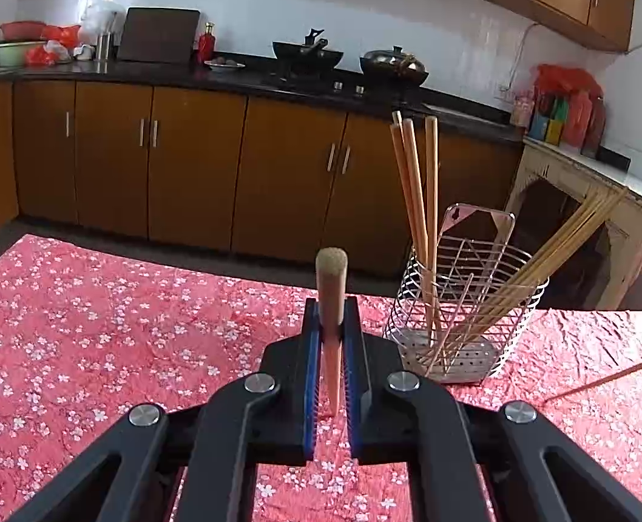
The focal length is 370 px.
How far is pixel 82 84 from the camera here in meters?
1.151

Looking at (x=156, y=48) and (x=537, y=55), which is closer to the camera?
(x=156, y=48)

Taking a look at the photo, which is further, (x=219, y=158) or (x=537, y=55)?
(x=537, y=55)

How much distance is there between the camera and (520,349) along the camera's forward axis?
42.6 cm

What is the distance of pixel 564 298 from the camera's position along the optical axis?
4.124 feet

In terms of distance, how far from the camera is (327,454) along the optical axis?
272mm

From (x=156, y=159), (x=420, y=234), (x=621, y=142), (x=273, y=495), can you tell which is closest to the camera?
(x=273, y=495)

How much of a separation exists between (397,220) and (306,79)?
2.382 ft

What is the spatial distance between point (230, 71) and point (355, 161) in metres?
0.709

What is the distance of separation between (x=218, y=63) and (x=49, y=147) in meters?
0.892

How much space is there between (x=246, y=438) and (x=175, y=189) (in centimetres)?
149.9

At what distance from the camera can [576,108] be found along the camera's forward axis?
1495mm

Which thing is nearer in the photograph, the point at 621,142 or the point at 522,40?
the point at 621,142

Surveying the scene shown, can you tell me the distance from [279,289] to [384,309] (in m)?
0.131

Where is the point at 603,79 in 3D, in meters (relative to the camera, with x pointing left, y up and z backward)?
(-1.701, 1.030, -1.566)

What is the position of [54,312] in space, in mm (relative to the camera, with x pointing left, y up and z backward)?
(279, -63, -320)

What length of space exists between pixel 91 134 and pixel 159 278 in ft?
4.074

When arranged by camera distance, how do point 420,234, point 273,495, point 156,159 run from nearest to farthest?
point 273,495 < point 420,234 < point 156,159

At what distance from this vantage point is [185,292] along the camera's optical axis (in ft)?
1.349

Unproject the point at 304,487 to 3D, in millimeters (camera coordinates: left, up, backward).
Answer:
(13, -169, -242)

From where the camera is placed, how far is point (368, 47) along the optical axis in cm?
165.7

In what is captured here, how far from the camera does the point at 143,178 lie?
137.9cm

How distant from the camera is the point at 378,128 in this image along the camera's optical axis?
1340mm
